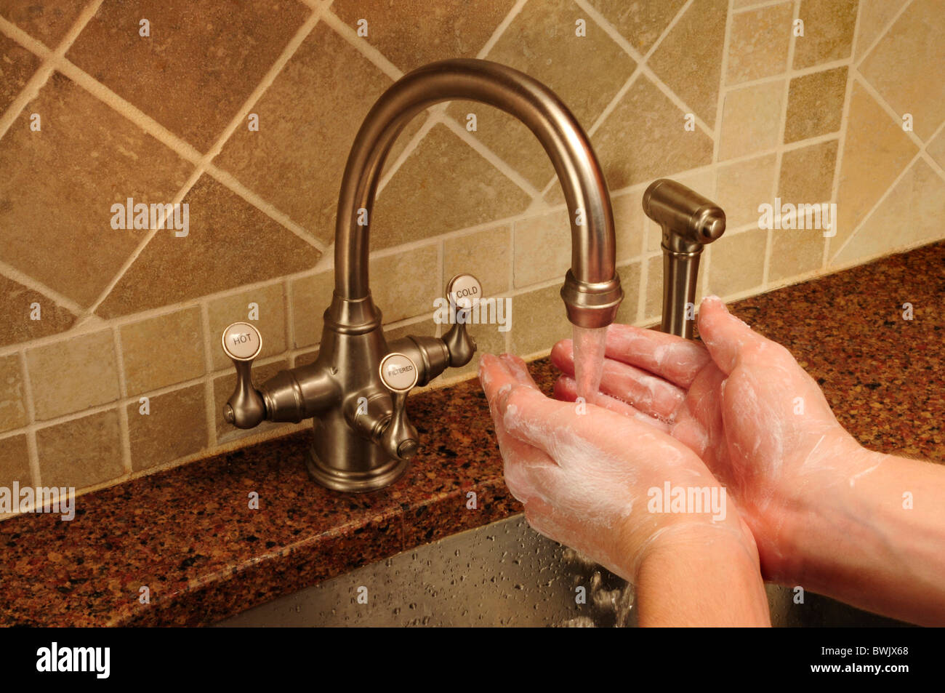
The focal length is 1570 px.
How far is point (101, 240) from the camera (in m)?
1.050
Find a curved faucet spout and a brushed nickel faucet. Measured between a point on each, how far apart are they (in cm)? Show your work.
Curved faucet spout: pixel (550, 131), depth ≈ 94.3 cm
Brushed nickel faucet: pixel (407, 362), depth ≈ 108.2 cm
Offset in the image plane ≈ 16.8 cm
Depth offset = 108.2 - 94.3 = 13.9 cm
Straight-line distance = √(offset in the image plane² + depth offset²) = √(16.8² + 13.9²) = 21.8 cm
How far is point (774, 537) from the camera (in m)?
1.042
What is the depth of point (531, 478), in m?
1.049
